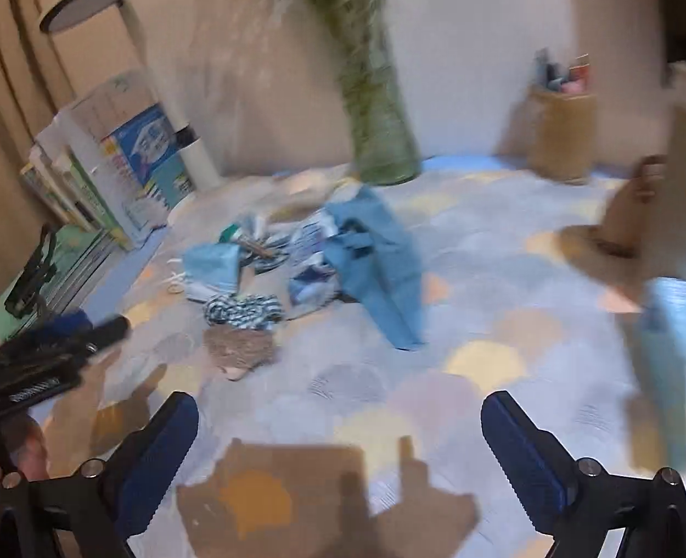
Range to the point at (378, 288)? The camera sees the point at (378, 288) at a depth of 27.4 centimeters.
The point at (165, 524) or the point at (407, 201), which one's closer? The point at (407, 201) and the point at (165, 524) differ in depth, and the closer of them is the point at (165, 524).
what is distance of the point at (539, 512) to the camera Looking through the camera, the point at (539, 512) is about 5.8 centimeters away.
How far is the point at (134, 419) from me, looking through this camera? From where the picture was taken, the point at (134, 419) is about 25.0 centimeters away.
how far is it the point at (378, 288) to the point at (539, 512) The straight-line distance between the point at (378, 288) and the point at (539, 512) is 22.2 centimeters.
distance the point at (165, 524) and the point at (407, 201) The distance from the point at (165, 524) to the point at (407, 201) is 39.7 centimeters.
